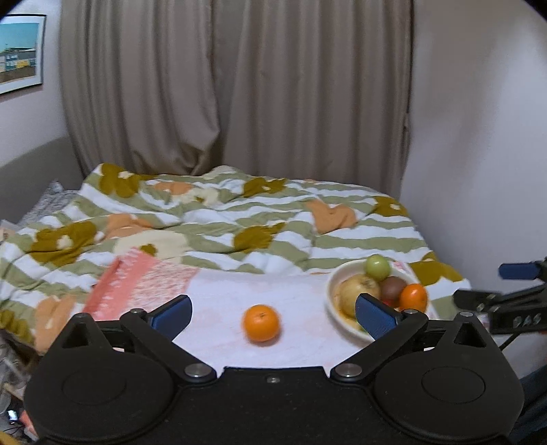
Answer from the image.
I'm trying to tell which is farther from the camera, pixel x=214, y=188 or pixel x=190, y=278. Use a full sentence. Between pixel x=214, y=188 and pixel x=190, y=278, the one lying at greater depth is pixel x=214, y=188.
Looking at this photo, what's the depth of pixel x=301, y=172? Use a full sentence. The camera is separated from pixel x=301, y=172 by 1.53 m.
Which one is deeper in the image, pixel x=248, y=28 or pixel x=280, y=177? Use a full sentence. When pixel x=280, y=177 and pixel x=248, y=28 are compared by camera distance, the farther is pixel x=280, y=177.
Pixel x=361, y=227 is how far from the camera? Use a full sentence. The camera sees pixel x=361, y=227 at a depth of 1.01 m.
